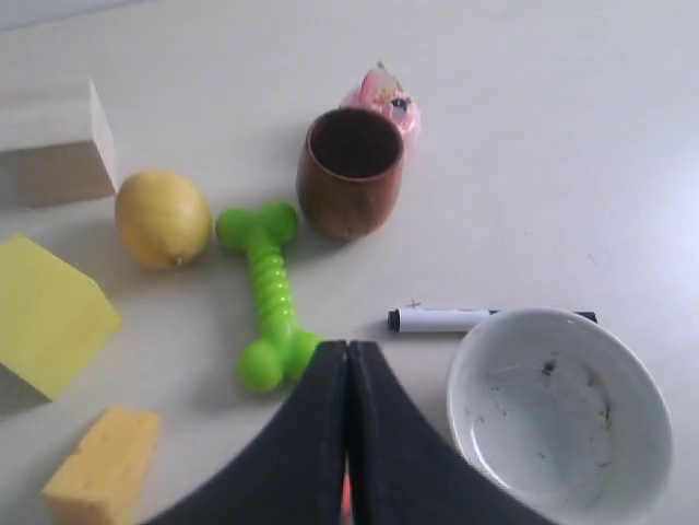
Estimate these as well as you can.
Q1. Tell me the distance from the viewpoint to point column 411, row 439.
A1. Somewhere near 7.8 centimetres.

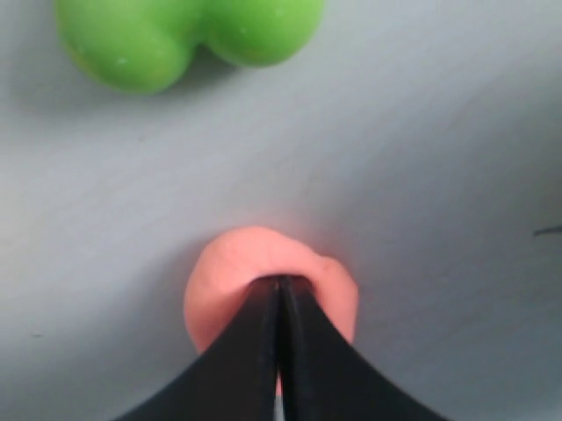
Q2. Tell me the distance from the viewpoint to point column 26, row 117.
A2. Somewhere near 11.8 centimetres.

